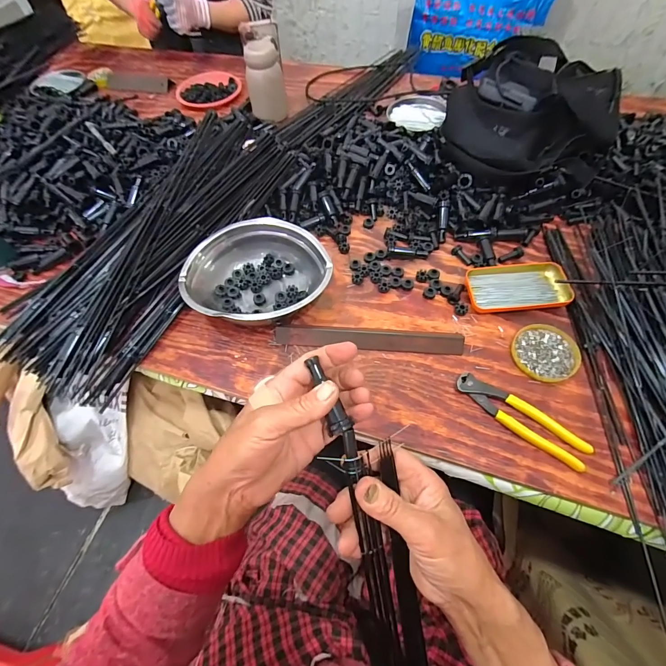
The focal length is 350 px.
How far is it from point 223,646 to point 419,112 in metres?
1.027

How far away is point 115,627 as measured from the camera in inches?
10.30

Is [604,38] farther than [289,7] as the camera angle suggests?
No

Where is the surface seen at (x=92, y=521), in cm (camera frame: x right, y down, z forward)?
(-78.5, 61.5, 115.2)

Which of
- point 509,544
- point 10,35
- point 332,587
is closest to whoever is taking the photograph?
point 332,587

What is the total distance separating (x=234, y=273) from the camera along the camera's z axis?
57.8 centimetres

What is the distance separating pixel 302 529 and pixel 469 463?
0.257m

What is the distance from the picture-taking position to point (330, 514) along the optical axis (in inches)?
10.66

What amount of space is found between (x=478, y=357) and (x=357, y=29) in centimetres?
181.9

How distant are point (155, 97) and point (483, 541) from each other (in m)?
1.241

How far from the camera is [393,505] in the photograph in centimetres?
27.3

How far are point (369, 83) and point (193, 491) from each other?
1.007m

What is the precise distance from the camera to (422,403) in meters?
0.465

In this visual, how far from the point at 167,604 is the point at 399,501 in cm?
18.9

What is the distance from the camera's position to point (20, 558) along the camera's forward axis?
114.8 cm

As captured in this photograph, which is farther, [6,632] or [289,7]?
[289,7]

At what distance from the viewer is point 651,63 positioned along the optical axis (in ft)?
4.555

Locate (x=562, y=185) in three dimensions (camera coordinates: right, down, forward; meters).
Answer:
(0.404, -0.260, 0.621)

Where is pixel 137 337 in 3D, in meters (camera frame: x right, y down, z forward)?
(-0.281, 0.006, 0.506)

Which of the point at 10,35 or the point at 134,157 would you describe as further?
the point at 10,35

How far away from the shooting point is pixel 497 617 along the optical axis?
25.5cm

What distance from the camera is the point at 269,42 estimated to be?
0.744 metres

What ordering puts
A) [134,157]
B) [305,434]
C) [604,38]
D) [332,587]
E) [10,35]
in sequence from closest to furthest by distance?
[305,434] < [332,587] < [134,157] < [10,35] < [604,38]
